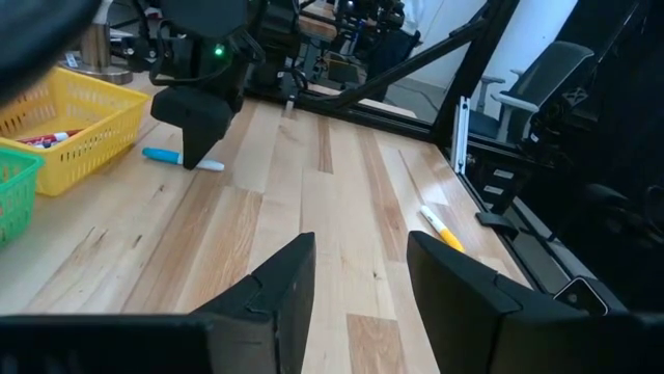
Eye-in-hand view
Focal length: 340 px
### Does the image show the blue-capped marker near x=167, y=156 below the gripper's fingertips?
no

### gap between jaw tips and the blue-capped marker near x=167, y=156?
around 340 millimetres

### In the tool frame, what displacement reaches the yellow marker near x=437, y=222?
right: 119 millimetres, down: 129 millimetres, forward: 290 millimetres

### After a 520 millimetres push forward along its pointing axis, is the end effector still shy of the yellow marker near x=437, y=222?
no

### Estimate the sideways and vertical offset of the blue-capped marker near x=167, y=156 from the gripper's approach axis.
left: 200 millimetres, down: 38 millimetres

